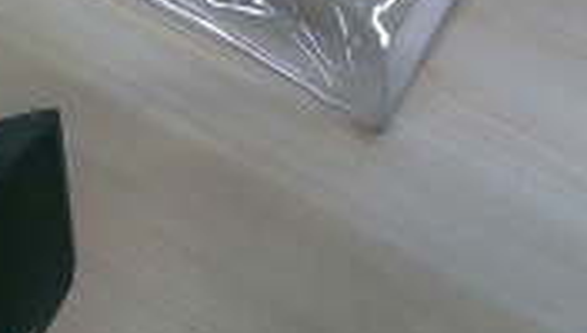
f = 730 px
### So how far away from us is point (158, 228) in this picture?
It's 0.202 m away.

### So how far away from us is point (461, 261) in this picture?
It's 0.195 m away.

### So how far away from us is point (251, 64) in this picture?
It's 0.219 m away.

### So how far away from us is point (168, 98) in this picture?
It's 0.216 m away.

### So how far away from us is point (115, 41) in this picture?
It's 0.223 m away.

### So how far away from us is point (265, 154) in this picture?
It's 0.208 m away.

